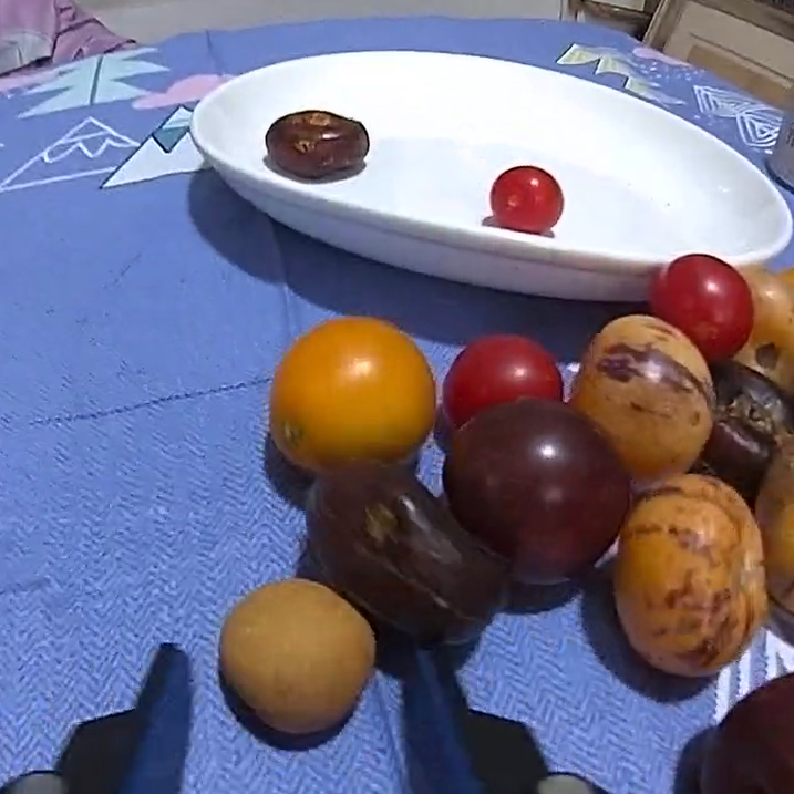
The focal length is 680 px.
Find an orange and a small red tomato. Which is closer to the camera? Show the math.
Orange: pixel (354, 393), depth ≈ 13.7 cm
Small red tomato: pixel (527, 198), depth ≈ 20.8 cm
Comparison: 13.7 < 20.8
Answer: orange
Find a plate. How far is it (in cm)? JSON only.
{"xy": [650, 188], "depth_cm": 27.1}
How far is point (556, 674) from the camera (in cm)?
13.1
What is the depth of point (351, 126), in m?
0.251
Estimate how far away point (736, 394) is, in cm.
15.6
